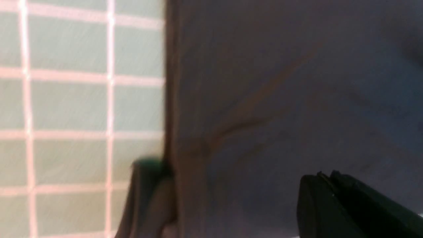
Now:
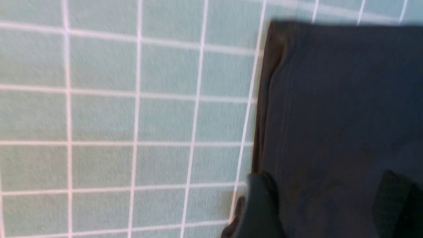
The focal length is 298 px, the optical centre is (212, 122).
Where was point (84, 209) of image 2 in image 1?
out of view
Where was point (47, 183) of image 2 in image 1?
out of view
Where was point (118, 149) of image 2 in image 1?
out of view
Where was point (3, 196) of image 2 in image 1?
out of view
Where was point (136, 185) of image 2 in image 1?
out of view
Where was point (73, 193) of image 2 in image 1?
out of view
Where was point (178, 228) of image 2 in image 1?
out of view
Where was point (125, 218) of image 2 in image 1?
out of view
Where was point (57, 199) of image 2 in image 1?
out of view
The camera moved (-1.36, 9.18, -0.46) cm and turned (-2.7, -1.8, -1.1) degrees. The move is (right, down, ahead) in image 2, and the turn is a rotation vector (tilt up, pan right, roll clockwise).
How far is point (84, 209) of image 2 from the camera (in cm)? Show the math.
Same point in image 1: out of view, so can't triangulate
Depth by eye ≈ 24.4 cm
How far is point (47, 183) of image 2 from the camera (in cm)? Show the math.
Same point in image 1: out of view, so can't triangulate
Depth by eye ≈ 22.9 cm
